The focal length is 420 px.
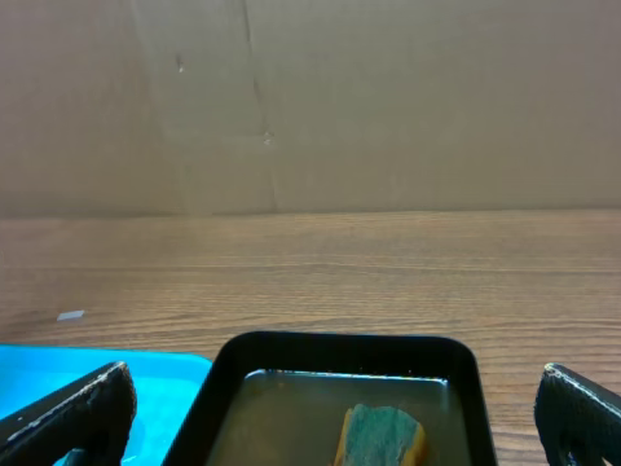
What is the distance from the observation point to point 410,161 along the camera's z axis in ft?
1.91

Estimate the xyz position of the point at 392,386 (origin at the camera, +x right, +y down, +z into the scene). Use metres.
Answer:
(0.064, 0.119, 0.321)

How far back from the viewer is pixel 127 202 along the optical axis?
687 mm

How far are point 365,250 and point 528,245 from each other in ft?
0.65

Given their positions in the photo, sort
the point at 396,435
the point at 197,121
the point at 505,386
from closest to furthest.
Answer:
the point at 396,435 < the point at 505,386 < the point at 197,121

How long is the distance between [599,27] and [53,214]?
837mm

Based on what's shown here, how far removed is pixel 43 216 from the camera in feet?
2.40

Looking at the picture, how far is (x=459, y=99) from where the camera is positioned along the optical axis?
20.99 inches

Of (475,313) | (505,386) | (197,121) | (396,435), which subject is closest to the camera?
(396,435)

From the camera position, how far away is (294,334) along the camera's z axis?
13.04 inches

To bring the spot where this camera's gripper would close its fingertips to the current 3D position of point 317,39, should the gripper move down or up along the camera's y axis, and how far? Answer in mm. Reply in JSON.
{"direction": "up", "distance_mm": 278}

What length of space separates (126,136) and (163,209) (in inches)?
4.80

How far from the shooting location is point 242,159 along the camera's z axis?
2.034ft

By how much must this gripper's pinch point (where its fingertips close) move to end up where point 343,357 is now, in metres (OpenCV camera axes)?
(0.022, 0.064, 0.236)

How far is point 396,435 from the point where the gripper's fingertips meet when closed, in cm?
18.5

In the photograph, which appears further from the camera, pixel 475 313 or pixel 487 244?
pixel 487 244

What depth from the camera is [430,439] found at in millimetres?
277

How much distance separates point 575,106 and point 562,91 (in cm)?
2.8

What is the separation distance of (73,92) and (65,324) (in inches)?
13.67

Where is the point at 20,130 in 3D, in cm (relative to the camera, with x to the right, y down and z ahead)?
(-43.9, -15.6, 65.4)

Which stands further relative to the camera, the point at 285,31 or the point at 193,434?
the point at 285,31

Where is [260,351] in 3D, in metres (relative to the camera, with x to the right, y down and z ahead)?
(-0.040, 0.096, 0.341)

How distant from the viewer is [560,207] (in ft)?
1.91

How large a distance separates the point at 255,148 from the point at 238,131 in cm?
3.3

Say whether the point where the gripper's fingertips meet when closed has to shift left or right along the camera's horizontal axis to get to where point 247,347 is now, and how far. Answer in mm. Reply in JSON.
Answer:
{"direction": "left", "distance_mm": 54}

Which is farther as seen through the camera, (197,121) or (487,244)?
(197,121)

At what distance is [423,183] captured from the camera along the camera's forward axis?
59.5 centimetres
